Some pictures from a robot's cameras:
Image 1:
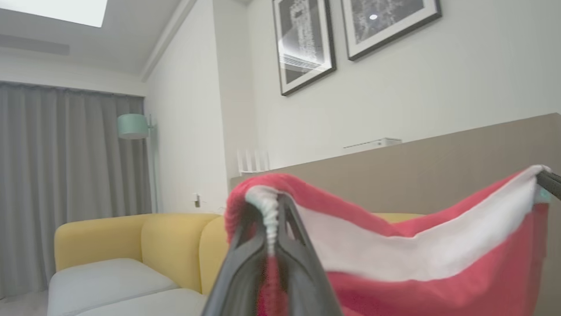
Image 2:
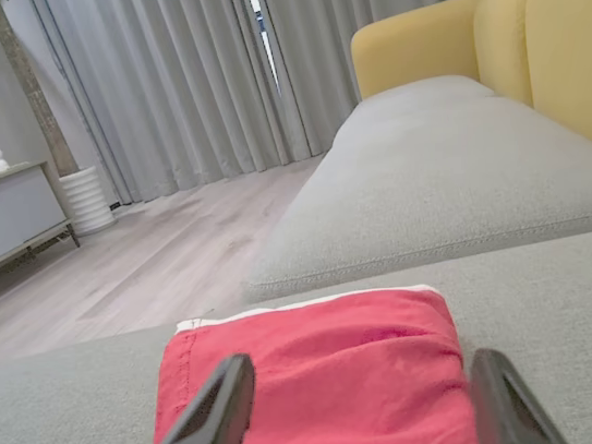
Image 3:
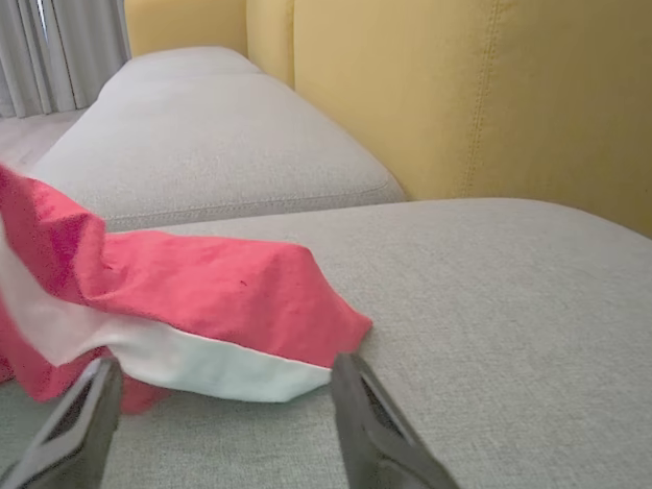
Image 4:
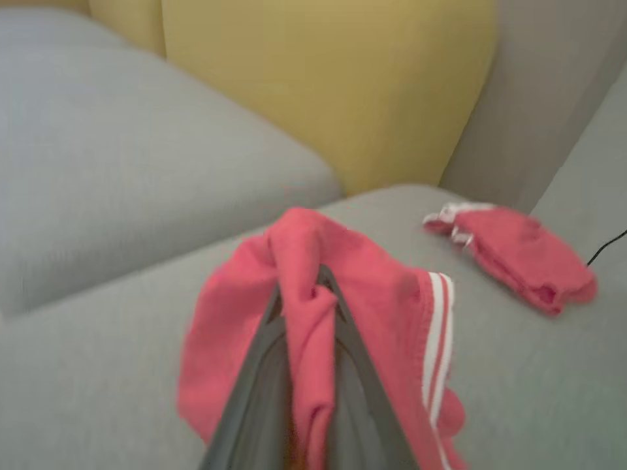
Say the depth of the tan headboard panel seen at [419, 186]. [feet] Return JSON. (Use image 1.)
{"result_ft": 2.9}

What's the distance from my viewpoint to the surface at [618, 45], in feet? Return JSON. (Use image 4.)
{"result_ft": 1.9}

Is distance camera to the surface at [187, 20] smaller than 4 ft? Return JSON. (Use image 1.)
{"result": false}

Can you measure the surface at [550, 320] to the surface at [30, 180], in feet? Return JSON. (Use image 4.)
{"result_ft": 2.2}

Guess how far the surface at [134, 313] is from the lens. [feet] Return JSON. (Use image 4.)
{"result_ft": 0.8}

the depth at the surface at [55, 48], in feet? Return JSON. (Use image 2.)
{"result_ft": 13.5}

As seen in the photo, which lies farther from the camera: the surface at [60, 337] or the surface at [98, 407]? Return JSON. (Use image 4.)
{"result": "surface at [60, 337]"}

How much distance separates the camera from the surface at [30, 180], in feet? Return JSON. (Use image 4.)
{"result_ft": 1.4}

